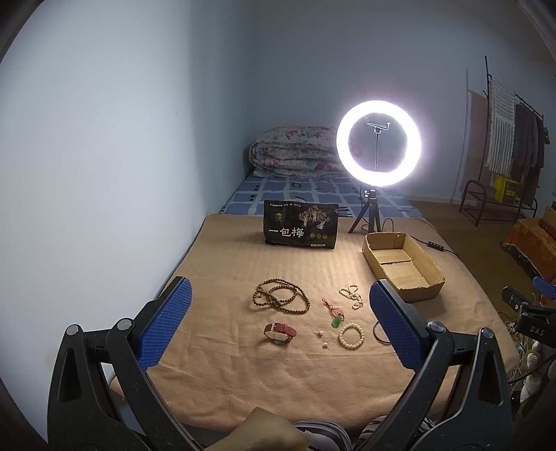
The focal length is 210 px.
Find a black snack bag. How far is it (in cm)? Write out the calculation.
Pixel: (301, 225)
Endpoints: (263, 221), (337, 226)
Size in pixels = sqrt((337 - 263)**2 + (226 - 221)**2) = 74 px
True size ~ 23.6 cm
Distance = focal length * true size / size in pixels = 210 * 23.6 / 74 = 67.0 cm
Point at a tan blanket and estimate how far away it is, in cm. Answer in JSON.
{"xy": [243, 264], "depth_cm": 61.0}
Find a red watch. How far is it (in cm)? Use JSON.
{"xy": [280, 332], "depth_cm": 36.5}
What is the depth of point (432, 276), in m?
0.471
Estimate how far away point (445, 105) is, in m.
1.379
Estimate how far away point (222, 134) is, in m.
0.933
